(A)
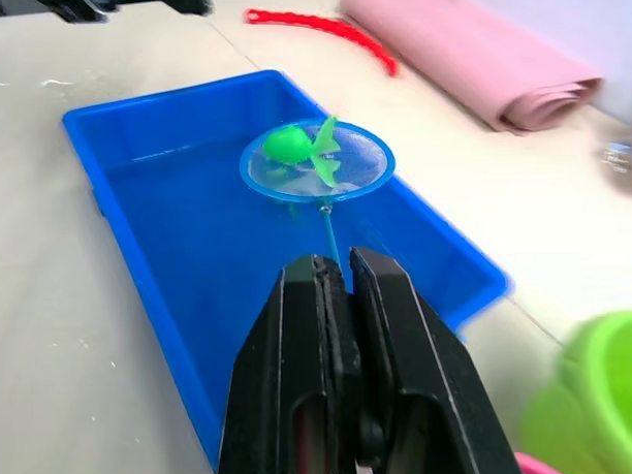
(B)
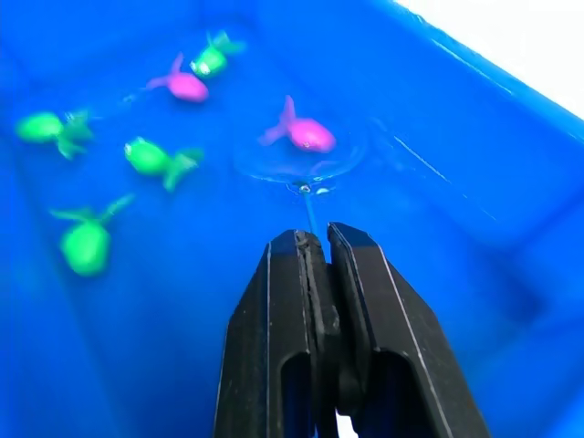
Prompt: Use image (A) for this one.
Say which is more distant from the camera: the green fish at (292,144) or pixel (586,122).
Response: pixel (586,122)

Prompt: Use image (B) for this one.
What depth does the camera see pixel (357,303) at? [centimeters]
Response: 6 cm

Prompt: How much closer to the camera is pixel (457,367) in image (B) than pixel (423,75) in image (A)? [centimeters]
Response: 53 cm

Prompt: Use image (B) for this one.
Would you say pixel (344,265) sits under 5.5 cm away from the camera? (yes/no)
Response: no

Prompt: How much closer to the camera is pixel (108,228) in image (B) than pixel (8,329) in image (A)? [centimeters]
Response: 11 cm

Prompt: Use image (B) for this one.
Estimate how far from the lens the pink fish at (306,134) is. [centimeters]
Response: 18 cm

